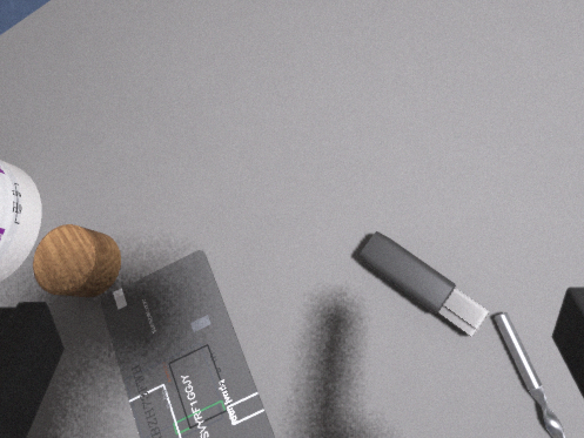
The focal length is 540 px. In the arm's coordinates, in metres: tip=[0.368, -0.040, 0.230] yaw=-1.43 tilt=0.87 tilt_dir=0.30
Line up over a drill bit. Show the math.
Drill bit: at (528, 372)
Going straight down, the gripper lands at: (367, 322)
Gap right in the image ≈ 0.058 m
Gap up in the image ≈ -0.019 m
Image right, in the arm's axes = (cos(yaw), sin(yaw)) = (cos(-1.43), sin(-1.43)) = (0.140, -0.990)
Image up, in the arm's axes = (-sin(yaw), cos(yaw)) = (0.990, 0.140)
Move = gap right * image right + gap up * image up = 0.058 * (0.140, -0.990) + (-0.019) * (0.990, 0.140) = (-0.011, -0.060) m
Goal = tip + move = (0.368, -0.040) + (-0.011, -0.060) = (0.357, -0.100) m
Distance to move = sqrt((-0.011)^2 + (-0.060)^2) = 0.061 m
Already lined up (within 0.02 m)? 0.061 >= 0.02, so no
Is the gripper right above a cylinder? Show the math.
Cylinder: at (76, 262)
Going straight down, the gripper lands at: (367, 322)
Gap right in the image ≈ -0.119 m
Gap up in the image ≈ 0.027 m
Image right, in the arm's axes = (cos(yaw), sin(yaw)) = (cos(-1.43), sin(-1.43)) = (0.140, -0.990)
Image up, in the arm's axes = (-sin(yaw), cos(yaw)) = (0.990, 0.140)
Move = gap right * image right + gap up * image up = -0.119 * (0.140, -0.990) + 0.027 * (0.990, 0.140) = (0.010, 0.122) m
Goal = tip + move = (0.368, -0.040) + (0.010, 0.122) = (0.378, 0.082) m
Distance to move = sqrt(0.010^2 + 0.122^2) = 0.122 m
Lined up (within 0.02 m)? 0.122 >= 0.02, so no
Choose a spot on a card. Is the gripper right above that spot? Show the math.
Card: at (182, 356)
Going straight down, the gripper lands at: (367, 322)
Gap right in the image ≈ -0.079 m
Gap up in the image ≈ -0.012 m
Image right, in the arm's axes = (cos(yaw), sin(yaw)) = (cos(-1.43), sin(-1.43)) = (0.140, -0.990)
Image up, in the arm's axes = (-sin(yaw), cos(yaw)) = (0.990, 0.140)
Move = gap right * image right + gap up * image up = -0.079 * (0.140, -0.990) + (-0.012) * (0.990, 0.140) = (-0.023, 0.077) m
Goal = tip + move = (0.368, -0.040) + (-0.023, 0.077) = (0.345, 0.037) m
Distance to move = sqrt((-0.023)^2 + 0.077^2) = 0.080 m
Lined up (within 0.02 m)? 0.080 >= 0.02, so no
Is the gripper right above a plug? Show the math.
Plug: at (423, 283)
Going straight down, the gripper lands at: (367, 322)
Gap right in the image ≈ 0.024 m
Gap up in the image ≈ 0.014 m
Image right, in the arm's axes = (cos(yaw), sin(yaw)) = (cos(-1.43), sin(-1.43)) = (0.140, -0.990)
Image up, in the arm's axes = (-sin(yaw), cos(yaw)) = (0.990, 0.140)
Move = gap right * image right + gap up * image up = 0.024 * (0.140, -0.990) + 0.014 * (0.990, 0.140) = (0.017, -0.022) m
Goal = tip + move = (0.368, -0.040) + (0.017, -0.022) = (0.385, -0.062) m
Distance to move = sqrt(0.017^2 + (-0.022)^2) = 0.028 m
Lined up (within 0.02 m)? 0.028 >= 0.02, so no
